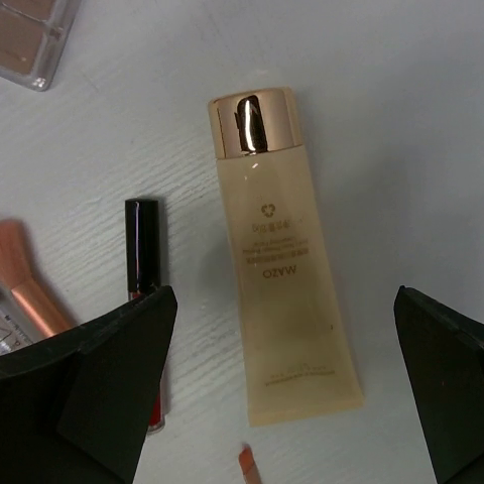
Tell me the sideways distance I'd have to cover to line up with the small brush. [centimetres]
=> left by 11.2 centimeters
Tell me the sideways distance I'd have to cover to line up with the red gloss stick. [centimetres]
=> left by 5.7 centimeters
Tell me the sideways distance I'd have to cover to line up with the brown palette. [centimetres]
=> left by 10.2 centimeters
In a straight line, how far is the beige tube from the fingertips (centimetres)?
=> about 0.6 centimeters
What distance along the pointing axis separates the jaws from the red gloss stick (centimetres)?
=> about 2.2 centimeters
